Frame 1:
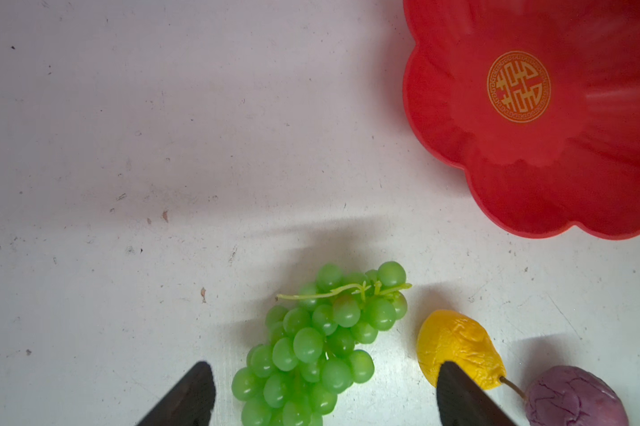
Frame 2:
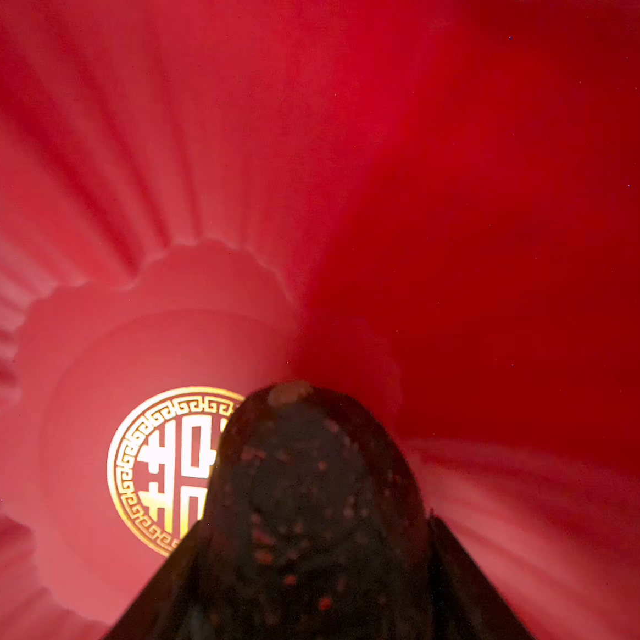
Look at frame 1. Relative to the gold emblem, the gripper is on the left.
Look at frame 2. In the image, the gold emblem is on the left.
